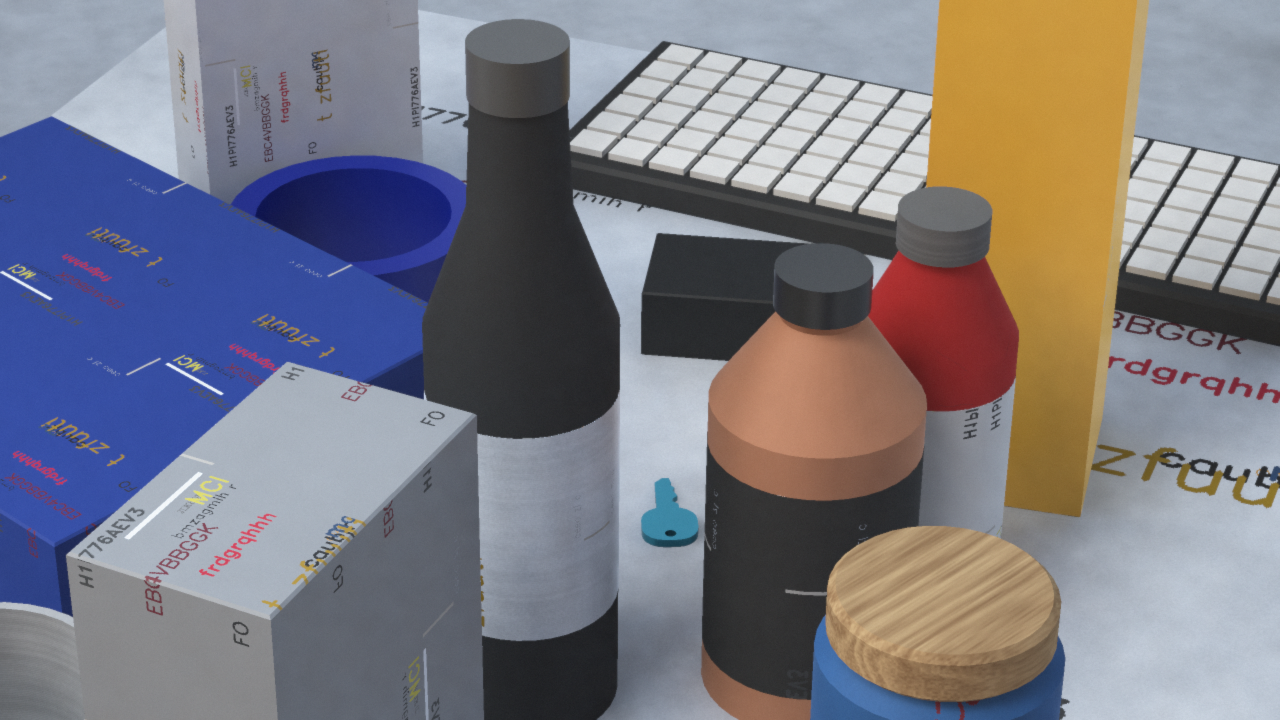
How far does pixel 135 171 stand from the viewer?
1069 millimetres

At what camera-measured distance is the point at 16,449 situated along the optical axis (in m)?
0.91

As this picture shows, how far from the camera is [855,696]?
2.387 feet

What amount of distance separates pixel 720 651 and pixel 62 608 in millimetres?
207

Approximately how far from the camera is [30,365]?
37.43 inches

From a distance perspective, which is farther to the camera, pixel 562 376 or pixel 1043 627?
pixel 562 376

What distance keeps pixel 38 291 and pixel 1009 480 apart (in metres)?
0.35

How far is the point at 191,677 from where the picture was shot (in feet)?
2.37

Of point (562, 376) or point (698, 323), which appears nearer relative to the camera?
point (562, 376)

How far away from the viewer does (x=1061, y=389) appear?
99.7 centimetres

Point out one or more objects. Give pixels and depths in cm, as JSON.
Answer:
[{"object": "jar", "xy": [938, 631], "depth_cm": 72.0}, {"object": "bottle", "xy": [533, 385], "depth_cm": 84.3}]

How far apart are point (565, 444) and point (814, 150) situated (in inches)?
15.71

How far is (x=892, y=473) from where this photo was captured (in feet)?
2.86

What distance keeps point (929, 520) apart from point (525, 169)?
205 mm

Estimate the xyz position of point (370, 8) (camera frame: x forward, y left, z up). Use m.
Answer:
(1.128, 0.106, 0.139)

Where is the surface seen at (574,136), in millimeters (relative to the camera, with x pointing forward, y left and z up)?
(1242, 28, 97)

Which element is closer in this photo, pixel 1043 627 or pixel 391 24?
pixel 1043 627

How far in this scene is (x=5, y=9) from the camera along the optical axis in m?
3.33
